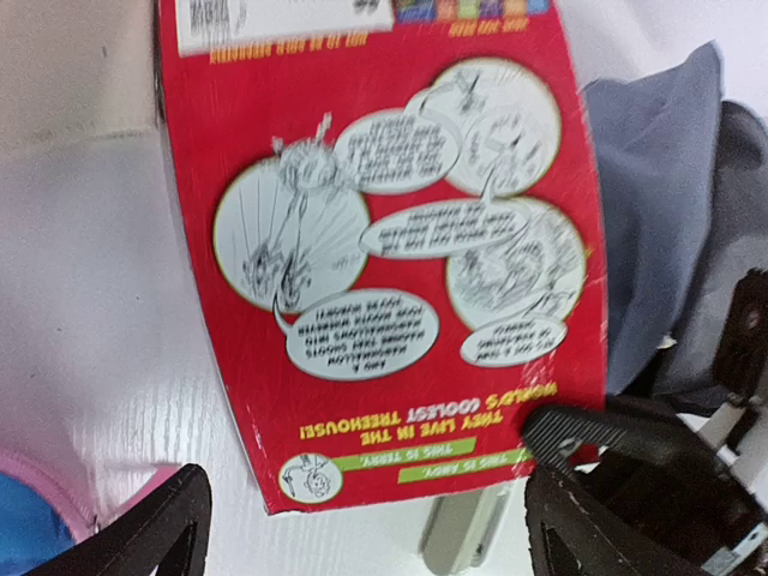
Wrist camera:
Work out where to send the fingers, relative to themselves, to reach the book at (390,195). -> right: 0.00 m, up: 0.06 m, forward: 0.05 m
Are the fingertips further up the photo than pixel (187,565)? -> yes
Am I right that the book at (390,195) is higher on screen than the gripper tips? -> yes
